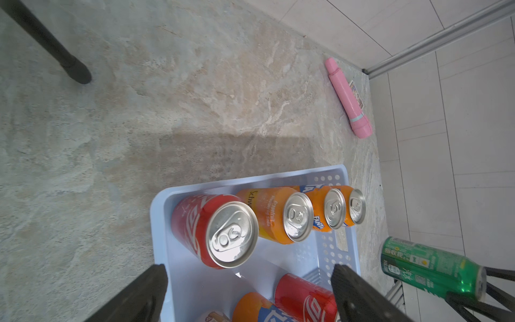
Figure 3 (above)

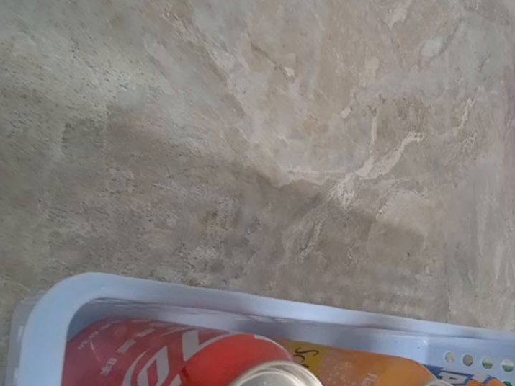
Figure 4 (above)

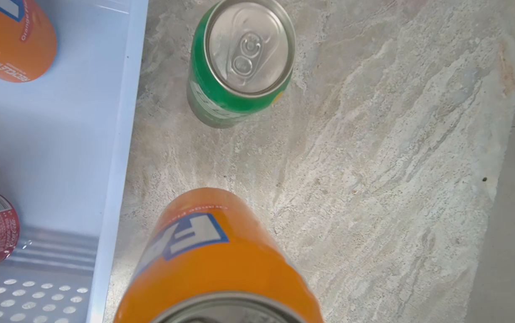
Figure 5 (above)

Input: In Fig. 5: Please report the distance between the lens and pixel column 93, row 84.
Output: 241 mm
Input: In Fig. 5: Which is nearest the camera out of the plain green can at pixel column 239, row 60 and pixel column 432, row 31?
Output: The plain green can at pixel column 239, row 60
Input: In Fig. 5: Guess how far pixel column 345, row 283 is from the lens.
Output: 318 mm
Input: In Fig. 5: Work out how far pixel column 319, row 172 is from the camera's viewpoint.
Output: 307 mm
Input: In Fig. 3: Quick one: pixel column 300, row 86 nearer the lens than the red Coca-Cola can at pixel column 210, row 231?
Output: No
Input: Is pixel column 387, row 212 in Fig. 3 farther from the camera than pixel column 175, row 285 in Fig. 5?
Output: Yes
